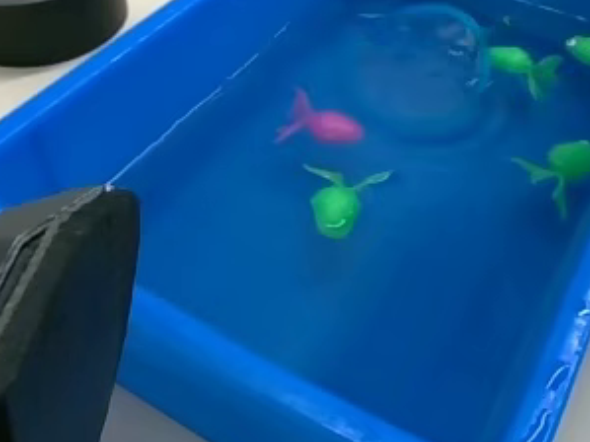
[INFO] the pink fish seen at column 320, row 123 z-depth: 330 mm.
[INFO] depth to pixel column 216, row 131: 329 mm.
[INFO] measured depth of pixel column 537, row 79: 349 mm.
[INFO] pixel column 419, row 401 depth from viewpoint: 245 mm.
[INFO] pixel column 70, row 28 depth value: 365 mm.
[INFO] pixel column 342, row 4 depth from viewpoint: 396 mm.
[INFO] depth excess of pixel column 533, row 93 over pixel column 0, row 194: 96 mm.
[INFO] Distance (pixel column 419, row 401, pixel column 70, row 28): 238 mm.
